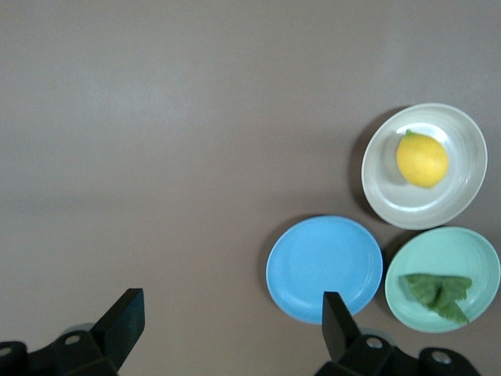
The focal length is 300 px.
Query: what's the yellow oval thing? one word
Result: Lemon
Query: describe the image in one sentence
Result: Three round dishes sit on a plain greyish surface, one holding a lemon, one holding a green leafy item and one empty, with black gripper fingers at the bottom edge.
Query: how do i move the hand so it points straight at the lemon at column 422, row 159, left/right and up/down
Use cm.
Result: right 25.1 cm, then up 8.4 cm
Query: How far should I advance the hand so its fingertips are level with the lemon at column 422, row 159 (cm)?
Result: 27.4 cm
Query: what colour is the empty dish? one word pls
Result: Blue
